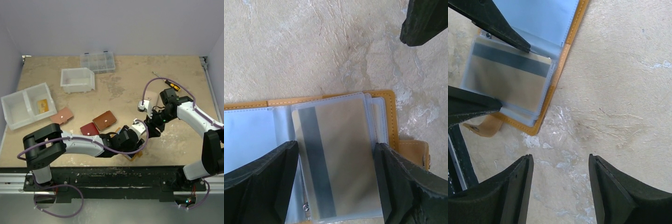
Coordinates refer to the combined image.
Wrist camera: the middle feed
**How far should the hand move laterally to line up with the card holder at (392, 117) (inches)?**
Right by 1.8 in

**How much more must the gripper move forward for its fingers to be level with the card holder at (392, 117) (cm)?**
Approximately 2.7 cm

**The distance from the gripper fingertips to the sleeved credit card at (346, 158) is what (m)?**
Approximately 0.013 m

